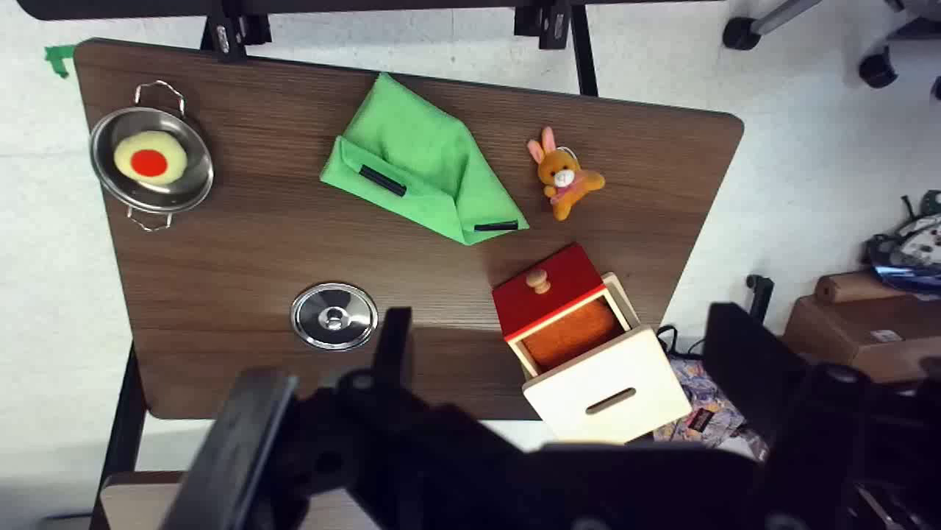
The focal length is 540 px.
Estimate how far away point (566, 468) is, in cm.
8.2
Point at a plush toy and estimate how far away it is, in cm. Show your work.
Position in the image: (567, 179)
Opposite edges: (530, 139), (580, 199)
Size in pixels = √((580 − 530)² + (199 − 139)²) = 78 px
True size ≈ 7.5 cm
Distance = focal length × true size ÷ size in pixels = 540 × 7.5 ÷ 78 = 51.9 cm
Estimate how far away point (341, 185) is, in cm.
51.1
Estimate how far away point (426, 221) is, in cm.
53.1
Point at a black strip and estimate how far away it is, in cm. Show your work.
Position in the image: (367, 171)
Opposite edges: (360, 169), (405, 193)
Size in pixels = √((405 − 360)² + (193 − 169)²) = 51 px
True size ≈ 4.6 cm
Distance = focal length × true size ÷ size in pixels = 540 × 4.6 ÷ 51 = 48.7 cm
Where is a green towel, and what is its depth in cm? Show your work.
Position in the image: (403, 138)
Opposite edges: (349, 124), (503, 222)
Size in pixels = √((503 − 349)² + (222 − 124)²) = 183 px
True size ≈ 17.3 cm
Distance = focal length × true size ÷ size in pixels = 540 × 17.3 ÷ 183 = 51.0 cm
